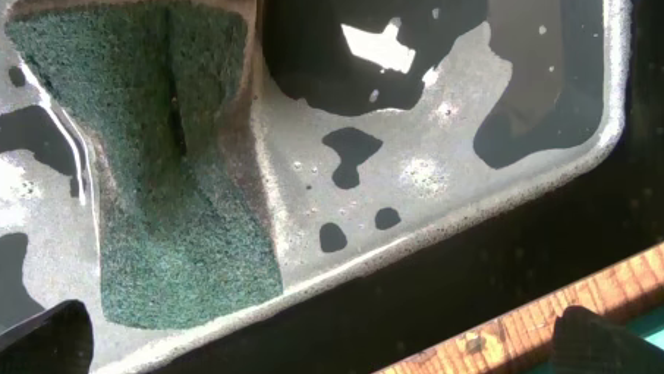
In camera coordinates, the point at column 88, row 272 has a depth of 153 mm.
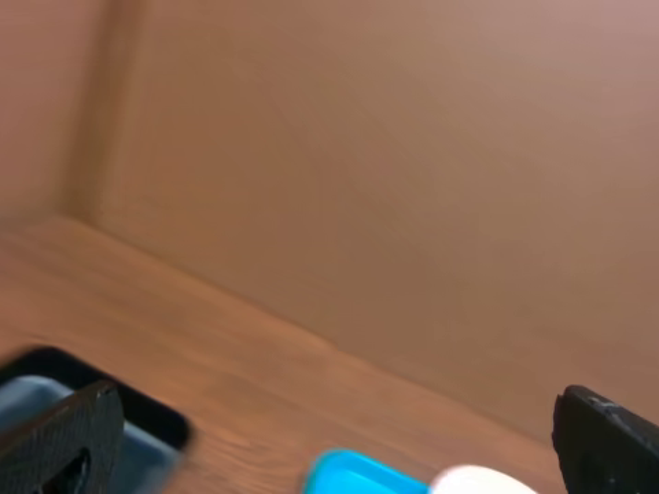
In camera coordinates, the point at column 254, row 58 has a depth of 623 mm.
